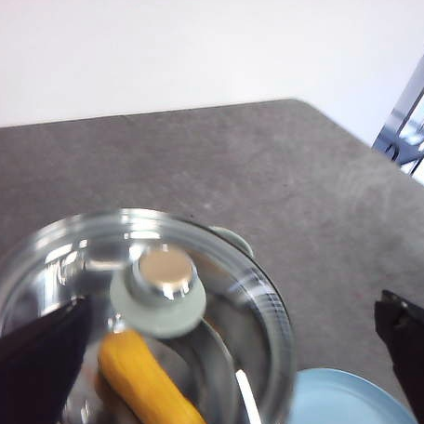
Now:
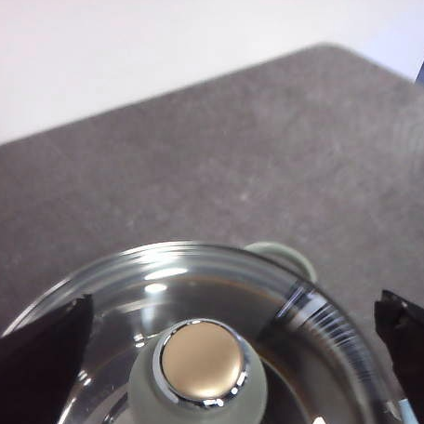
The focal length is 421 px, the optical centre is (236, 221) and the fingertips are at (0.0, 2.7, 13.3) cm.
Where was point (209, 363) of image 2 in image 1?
[170, 273]
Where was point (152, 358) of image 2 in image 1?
[132, 266]
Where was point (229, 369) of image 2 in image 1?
[182, 278]
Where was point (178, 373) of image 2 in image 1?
[150, 273]
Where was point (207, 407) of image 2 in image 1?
[164, 298]
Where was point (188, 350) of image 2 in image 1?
[157, 264]
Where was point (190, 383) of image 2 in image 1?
[156, 280]
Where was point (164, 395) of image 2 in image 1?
[138, 287]
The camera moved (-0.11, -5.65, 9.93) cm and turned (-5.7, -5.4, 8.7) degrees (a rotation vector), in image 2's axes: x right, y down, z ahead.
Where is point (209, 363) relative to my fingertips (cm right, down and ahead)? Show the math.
Match in image 1: (170, 273)
Lens distortion: small
Without the rotation = (170, 273) rotated by (5.7, 5.4, -8.7) degrees = (216, 237)
Shift in y = 237 − 363 = -126 px
Pixels from centre = 237 − 221 = 16 px
Depth = (focal length × move down − pixels from centre × move ahead) ÷ shift = (421 × (-5.65) − 16 × 9.93) ÷ (-126) = (-2378.65 − 158.88) ÷ (-126) = -2537.53 ÷ (-126) = 20.1 cm
Right of the camera = (x − centre x) × depth ÷ focal length = (209 − 236) × 20.1 ÷ 421 = -1.3 cm
Down from the camera = (y − centre y) × depth ÷ focal length = (363 − 221) × 20.1 ÷ 421 = 6.8 cm
From the fingertips = (right, down, depth) − fingertips = (-1.3, 6.8, 20.1) − (0.0, 2.7, 13.3) = (-1.3, 4.1, 6.8) cm
Between the fingers? no
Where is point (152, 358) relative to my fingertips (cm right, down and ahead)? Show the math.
Match in image 1: (132, 266)
Lens distortion: small
Without the rotation = (132, 266) rotated by (5.7, 5.4, -8.7) degrees = (178, 235)
Shift in y = 235 − 358 = -123 px
Pixels from centre = 235 − 221 = 14 px
Depth = (focal length × move down − pixels from centre × move ahead) ÷ shift = (421 × (-5.65) − 14 × 9.93) ÷ (-123) = (-2378.65 − 139.02) ÷ (-123) = -2517.67 ÷ (-123) = 20.5 cm
Right of the camera = (x − centre x) × depth ÷ focal length = (152 − 236) × 20.5 ÷ 421 = -4.1 cm
Down from the camera = (y − centre y) × depth ÷ focal length = (358 − 221) × 20.5 ÷ 421 = 6.7 cm
From the fingertips = (right, down, depth) − fingertips = (-4.1, 6.7, 20.5) − (0.0, 2.7, 13.3) = (-4.1, 4.0, 7.2) cm
Between the fingers? no
